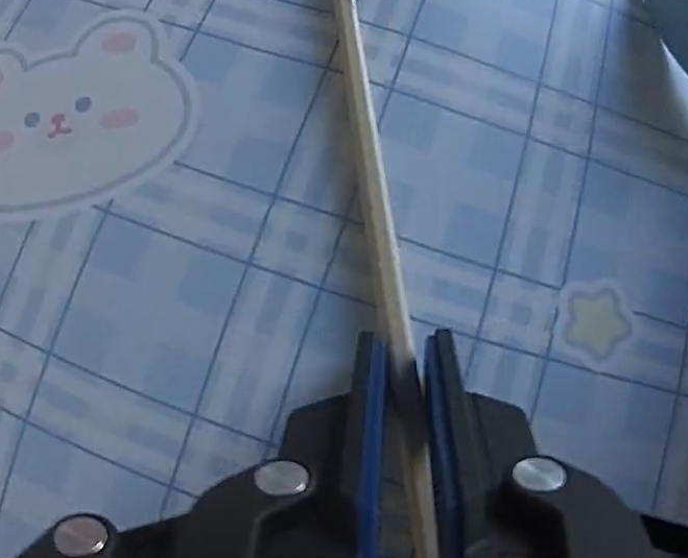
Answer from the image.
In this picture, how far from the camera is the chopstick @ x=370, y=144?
about 162mm
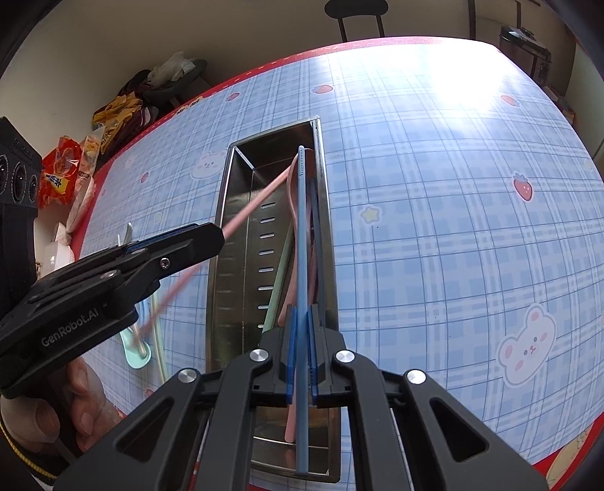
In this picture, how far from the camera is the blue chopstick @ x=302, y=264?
about 135mm
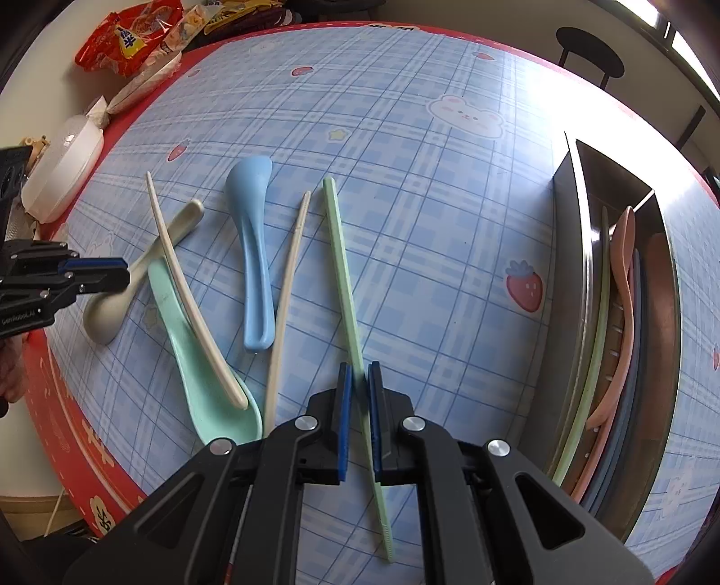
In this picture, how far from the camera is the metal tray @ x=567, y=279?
about 113mm
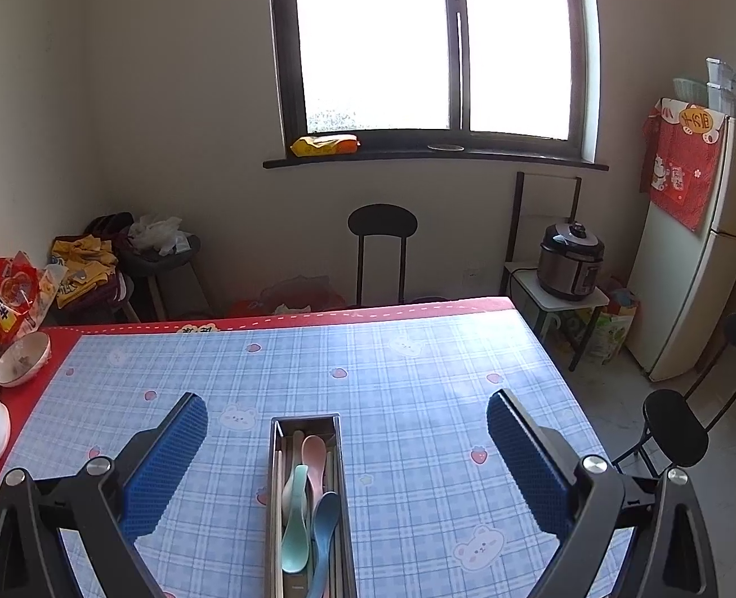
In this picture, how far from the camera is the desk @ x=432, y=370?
about 592mm
